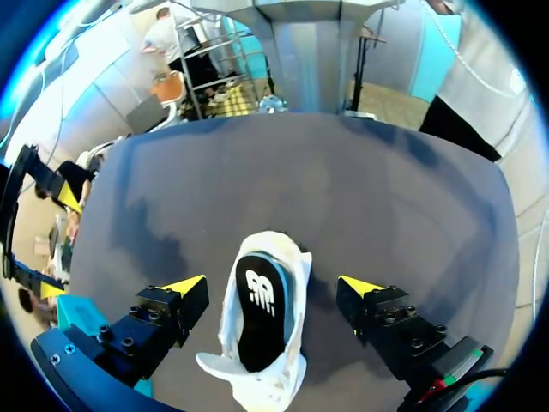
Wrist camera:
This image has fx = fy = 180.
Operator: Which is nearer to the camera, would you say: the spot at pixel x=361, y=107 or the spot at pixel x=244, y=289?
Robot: The spot at pixel x=244, y=289.
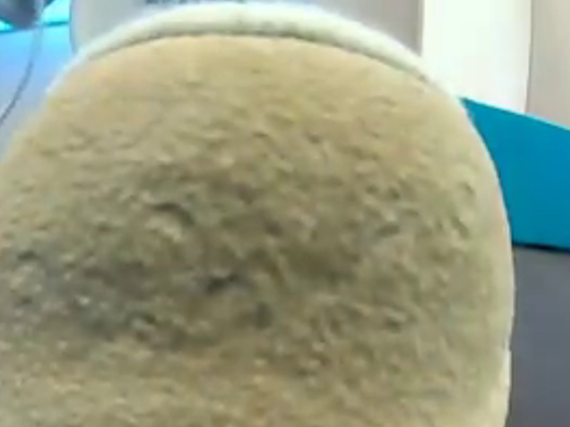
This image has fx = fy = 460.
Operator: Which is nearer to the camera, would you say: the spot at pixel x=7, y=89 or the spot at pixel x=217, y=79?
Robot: The spot at pixel x=217, y=79.
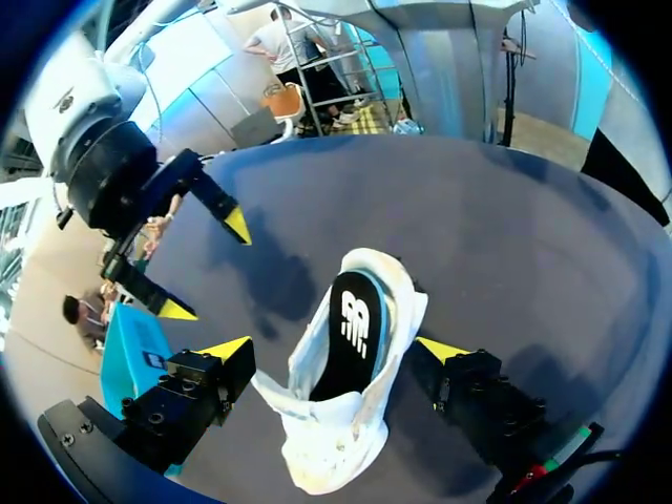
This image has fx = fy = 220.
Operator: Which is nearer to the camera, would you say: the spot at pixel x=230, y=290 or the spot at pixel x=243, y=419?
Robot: The spot at pixel x=243, y=419.
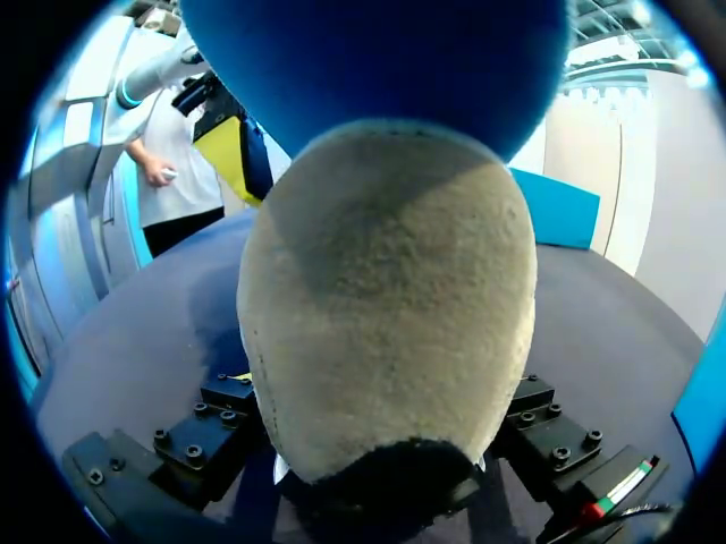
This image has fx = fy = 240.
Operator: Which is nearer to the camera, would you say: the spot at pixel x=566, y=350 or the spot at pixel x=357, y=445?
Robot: The spot at pixel x=357, y=445.
